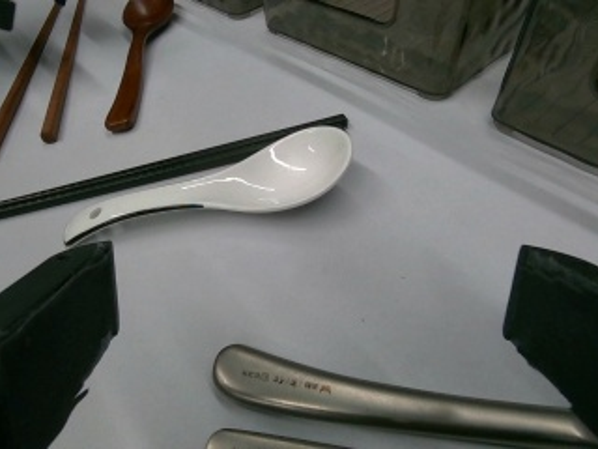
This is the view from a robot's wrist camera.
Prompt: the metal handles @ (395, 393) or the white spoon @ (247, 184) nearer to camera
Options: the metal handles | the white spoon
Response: the metal handles

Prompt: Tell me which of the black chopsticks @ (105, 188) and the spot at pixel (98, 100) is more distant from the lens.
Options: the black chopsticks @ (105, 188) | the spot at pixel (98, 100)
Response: the spot at pixel (98, 100)

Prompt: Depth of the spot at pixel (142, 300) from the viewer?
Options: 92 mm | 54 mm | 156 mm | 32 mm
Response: 156 mm

